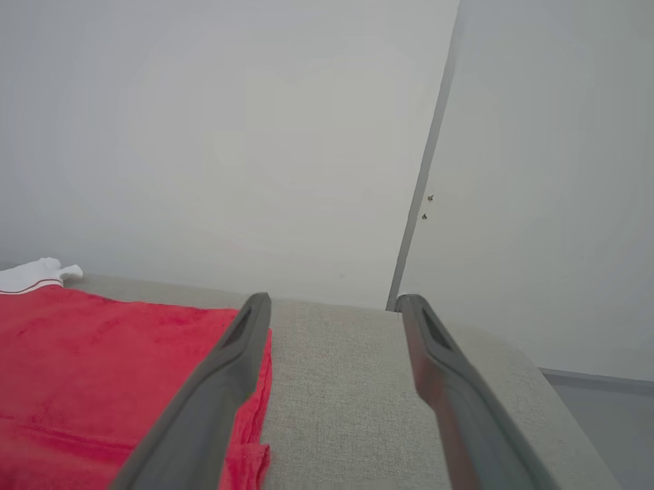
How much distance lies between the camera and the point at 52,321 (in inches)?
13.82

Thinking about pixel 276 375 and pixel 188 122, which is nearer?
pixel 276 375

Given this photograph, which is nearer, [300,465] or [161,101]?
[300,465]

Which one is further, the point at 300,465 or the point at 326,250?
the point at 326,250

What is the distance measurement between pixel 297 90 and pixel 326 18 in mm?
112

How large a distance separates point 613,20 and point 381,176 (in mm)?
498

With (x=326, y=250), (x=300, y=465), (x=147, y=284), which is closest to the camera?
(x=300, y=465)

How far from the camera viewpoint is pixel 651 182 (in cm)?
66.2

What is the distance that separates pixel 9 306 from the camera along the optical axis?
0.362m

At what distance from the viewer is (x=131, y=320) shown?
368 millimetres

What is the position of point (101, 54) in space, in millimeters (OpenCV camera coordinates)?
(-344, -291, 503)

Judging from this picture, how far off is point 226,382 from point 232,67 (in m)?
0.553

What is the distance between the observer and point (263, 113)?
0.549 meters

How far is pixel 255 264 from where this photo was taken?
65.0 cm

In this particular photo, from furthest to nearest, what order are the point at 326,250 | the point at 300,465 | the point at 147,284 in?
the point at 326,250 → the point at 147,284 → the point at 300,465

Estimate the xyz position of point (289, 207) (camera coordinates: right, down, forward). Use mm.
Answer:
(-67, -69, 610)

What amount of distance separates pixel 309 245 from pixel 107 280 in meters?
0.326

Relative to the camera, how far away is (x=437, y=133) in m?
0.582

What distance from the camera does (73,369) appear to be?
299mm

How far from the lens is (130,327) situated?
35.9 centimetres

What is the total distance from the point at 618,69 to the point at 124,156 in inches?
35.43

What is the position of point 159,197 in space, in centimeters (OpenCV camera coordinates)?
(-29.7, -8.4, 59.6)

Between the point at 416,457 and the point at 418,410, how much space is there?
0.161 ft
